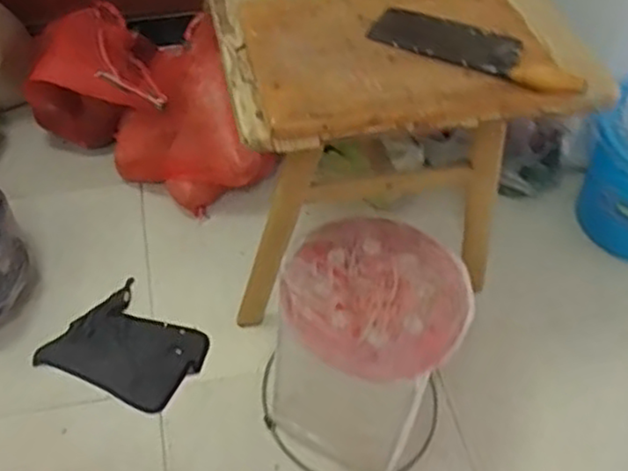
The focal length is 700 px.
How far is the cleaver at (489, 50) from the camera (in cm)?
109.8
